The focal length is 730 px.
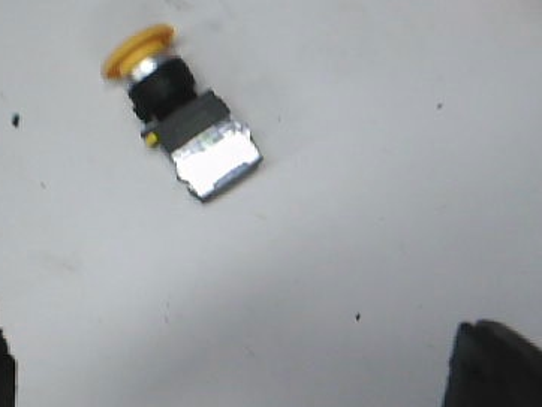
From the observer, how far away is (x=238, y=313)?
0.326 metres

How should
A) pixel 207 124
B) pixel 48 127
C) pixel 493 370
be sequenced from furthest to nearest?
1. pixel 48 127
2. pixel 207 124
3. pixel 493 370

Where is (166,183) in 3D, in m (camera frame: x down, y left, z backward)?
(-0.009, 0.048, -0.333)

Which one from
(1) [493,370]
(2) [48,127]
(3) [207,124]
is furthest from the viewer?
(2) [48,127]

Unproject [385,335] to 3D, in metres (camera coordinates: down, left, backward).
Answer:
(0.059, -0.051, -0.329)

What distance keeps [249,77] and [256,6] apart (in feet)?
0.114

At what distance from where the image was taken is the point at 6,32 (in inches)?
13.29

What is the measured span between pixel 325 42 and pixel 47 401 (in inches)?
8.06

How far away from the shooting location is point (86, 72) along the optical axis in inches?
13.30

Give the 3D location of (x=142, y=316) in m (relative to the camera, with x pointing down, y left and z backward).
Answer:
(0.050, 0.057, -0.323)

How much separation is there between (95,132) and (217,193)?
0.213 feet

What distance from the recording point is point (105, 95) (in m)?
0.337

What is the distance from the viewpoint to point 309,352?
325 millimetres

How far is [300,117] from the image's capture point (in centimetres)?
34.1

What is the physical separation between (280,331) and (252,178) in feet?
0.229

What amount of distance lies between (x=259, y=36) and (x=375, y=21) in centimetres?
5.5

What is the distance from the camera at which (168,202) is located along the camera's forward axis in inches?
13.06

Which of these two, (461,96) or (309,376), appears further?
(461,96)

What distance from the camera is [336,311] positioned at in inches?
12.95

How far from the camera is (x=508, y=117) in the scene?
347 mm

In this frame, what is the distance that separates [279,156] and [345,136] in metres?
0.032

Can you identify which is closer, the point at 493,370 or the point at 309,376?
the point at 493,370

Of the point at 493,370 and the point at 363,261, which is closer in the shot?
the point at 493,370
